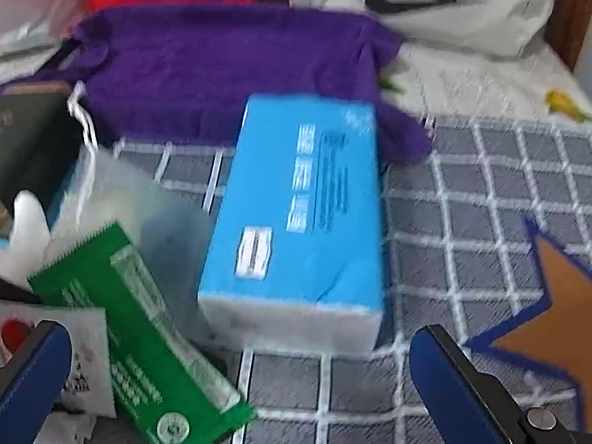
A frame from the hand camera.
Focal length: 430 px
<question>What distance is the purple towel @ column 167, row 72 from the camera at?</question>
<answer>41.7cm</answer>
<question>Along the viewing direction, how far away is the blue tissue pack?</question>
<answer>19.5cm</answer>
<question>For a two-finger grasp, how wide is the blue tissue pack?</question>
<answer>8.5cm</answer>
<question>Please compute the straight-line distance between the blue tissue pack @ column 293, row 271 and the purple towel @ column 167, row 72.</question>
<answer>29.5cm</answer>
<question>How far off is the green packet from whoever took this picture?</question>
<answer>19.7cm</answer>
